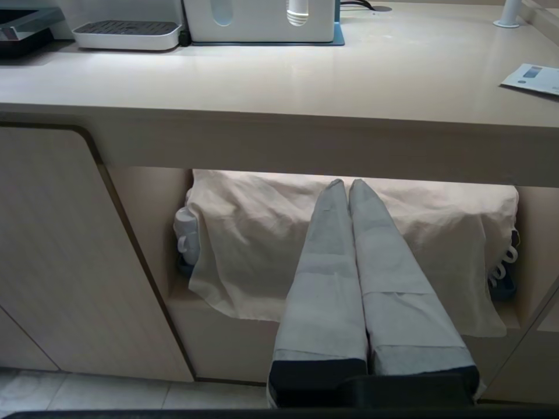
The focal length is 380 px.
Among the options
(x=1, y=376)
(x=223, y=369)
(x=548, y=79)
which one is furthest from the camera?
(x=1, y=376)

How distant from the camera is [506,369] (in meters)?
0.89

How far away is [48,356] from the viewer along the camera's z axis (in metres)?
1.12

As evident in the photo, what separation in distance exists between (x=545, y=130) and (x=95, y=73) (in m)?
0.69

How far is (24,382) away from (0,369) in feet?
0.34

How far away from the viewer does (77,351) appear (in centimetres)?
107.4

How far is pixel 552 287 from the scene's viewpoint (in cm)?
68.2

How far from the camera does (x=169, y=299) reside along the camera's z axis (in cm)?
89.4

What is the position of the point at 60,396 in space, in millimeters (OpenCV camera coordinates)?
(-644, 554, 1166)

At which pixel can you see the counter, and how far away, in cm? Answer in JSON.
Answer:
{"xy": [291, 88], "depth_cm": 57.8}

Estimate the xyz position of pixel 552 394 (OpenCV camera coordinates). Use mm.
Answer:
(750, 511, 954)

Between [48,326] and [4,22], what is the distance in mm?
695

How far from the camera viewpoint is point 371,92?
559 millimetres

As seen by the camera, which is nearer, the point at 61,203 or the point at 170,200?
the point at 61,203

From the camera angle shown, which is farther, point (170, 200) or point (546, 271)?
point (170, 200)

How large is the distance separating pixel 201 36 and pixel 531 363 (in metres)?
1.05

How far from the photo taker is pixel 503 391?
974mm

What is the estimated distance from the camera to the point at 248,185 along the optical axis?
2.850ft
